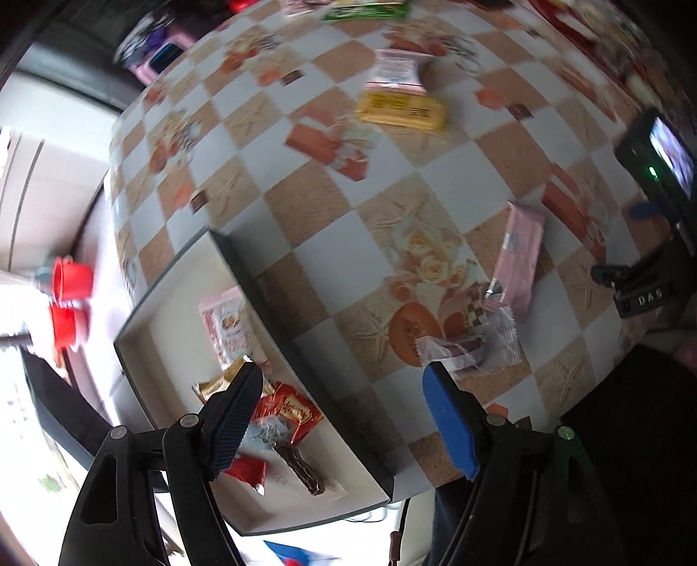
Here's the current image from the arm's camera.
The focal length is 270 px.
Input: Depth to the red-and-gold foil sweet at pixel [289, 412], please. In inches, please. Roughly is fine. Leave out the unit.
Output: 8
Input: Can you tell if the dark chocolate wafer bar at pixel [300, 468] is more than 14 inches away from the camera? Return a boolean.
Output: False
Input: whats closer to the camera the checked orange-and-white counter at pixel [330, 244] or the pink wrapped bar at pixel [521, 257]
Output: pink wrapped bar
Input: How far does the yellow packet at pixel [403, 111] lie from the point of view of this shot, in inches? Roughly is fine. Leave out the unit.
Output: 8
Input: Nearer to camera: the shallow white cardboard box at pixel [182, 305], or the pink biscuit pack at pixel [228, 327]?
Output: pink biscuit pack
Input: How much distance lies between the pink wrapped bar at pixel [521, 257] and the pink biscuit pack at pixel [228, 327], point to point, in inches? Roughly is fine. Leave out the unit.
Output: 10
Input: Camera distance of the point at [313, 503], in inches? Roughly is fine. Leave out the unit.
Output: 9
